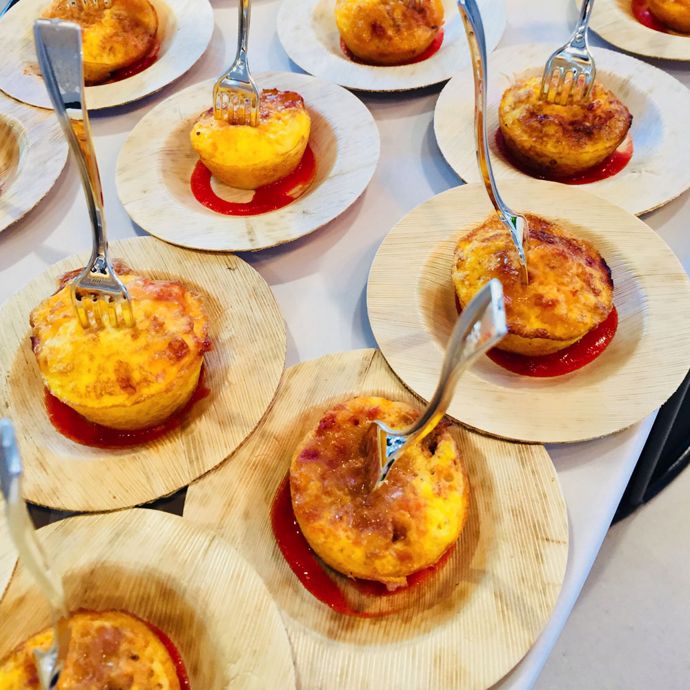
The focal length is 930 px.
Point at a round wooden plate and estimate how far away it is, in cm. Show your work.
Position in the image: (214, 231)
Edge pixels: (117, 190), (378, 146)
Span in pixels = √((378 - 117)² + (190 - 146)²) = 265 px
Actual span ≈ 11.2 cm
Depth = focal length × actual span / span in pixels = 930 × 11.2 / 265 = 39.3 cm
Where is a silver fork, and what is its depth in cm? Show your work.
Position in the image: (77, 133)
Edge pixels: (54, 19), (112, 326)
Span in pixels = √((112 - 54)² + (326 - 19)²) = 312 px
Actual span ≈ 9.6 cm
Depth = focal length × actual span / span in pixels = 930 × 9.6 / 312 = 28.6 cm
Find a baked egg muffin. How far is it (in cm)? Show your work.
Position in the image: (385, 510)
Edge pixels: (308, 433), (443, 552)
Span in pixels = √((443 - 308)² + (552 - 433)²) = 180 px
Actual span ≈ 5.8 cm
Depth = focal length × actual span / span in pixels = 930 × 5.8 / 180 = 30.0 cm
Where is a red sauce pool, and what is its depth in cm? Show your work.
Position in the image: (314, 567)
Edge pixels: (270, 523), (393, 611)
Span in pixels = √((393 - 270)² + (611 - 523)²) = 151 px
Actual span ≈ 5.0 cm
Depth = focal length × actual span / span in pixels = 930 × 5.0 / 151 = 30.8 cm
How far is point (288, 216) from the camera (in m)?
0.377
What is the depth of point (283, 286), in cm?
38.0
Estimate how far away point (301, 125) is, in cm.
39.5
